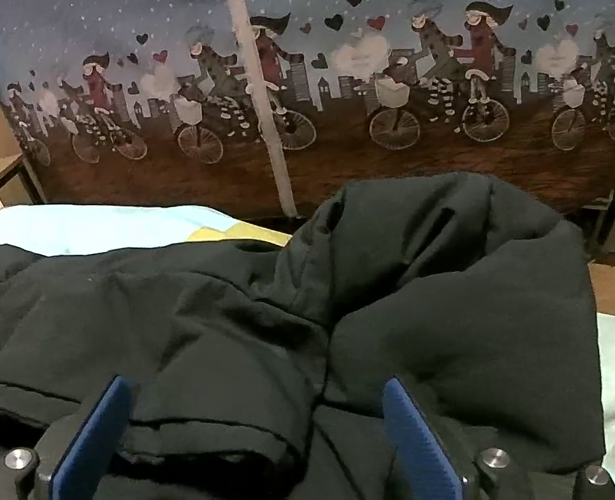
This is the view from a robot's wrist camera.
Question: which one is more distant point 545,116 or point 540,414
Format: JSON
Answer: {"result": "point 545,116"}

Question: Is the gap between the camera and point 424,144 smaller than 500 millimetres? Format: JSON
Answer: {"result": false}

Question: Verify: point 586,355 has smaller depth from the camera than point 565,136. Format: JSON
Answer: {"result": true}

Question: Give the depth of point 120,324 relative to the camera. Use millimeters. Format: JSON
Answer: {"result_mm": 154}

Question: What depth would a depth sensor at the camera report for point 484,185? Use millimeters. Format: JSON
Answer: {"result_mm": 178}

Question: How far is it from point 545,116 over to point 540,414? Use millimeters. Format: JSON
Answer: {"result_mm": 652}

